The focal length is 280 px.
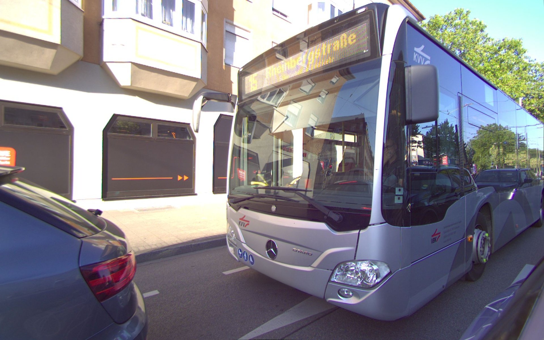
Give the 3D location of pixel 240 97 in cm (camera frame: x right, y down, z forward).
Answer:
(-41, -96, 405)

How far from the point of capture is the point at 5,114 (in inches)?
266

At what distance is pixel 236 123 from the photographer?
13.3 feet

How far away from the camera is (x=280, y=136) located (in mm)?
4792

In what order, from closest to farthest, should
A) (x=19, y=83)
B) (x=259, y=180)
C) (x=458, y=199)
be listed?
(x=458, y=199)
(x=259, y=180)
(x=19, y=83)

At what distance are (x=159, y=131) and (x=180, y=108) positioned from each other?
9.89 m

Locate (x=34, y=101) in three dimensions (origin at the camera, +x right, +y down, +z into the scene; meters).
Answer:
(-5.86, -1.58, 7.07)

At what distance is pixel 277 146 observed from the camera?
4758 mm

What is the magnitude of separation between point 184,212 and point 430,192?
6572 millimetres

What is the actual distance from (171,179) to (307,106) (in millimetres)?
7447

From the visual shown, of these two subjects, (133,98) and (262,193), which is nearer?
(262,193)

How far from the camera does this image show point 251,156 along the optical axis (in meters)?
4.19

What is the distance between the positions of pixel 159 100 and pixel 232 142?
616 centimetres

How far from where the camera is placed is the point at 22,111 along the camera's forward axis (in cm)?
741

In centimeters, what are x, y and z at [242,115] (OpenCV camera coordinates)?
(-37, -71, 402)

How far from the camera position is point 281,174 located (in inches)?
186

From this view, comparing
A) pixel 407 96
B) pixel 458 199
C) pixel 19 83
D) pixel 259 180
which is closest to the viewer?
pixel 407 96

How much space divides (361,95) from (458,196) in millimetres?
1526

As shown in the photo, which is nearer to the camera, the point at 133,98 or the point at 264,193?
the point at 264,193

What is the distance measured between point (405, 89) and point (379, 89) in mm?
212

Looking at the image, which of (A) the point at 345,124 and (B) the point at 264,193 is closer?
(B) the point at 264,193

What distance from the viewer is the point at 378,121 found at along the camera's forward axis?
7.36ft

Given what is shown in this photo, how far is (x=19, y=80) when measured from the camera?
6.87 metres
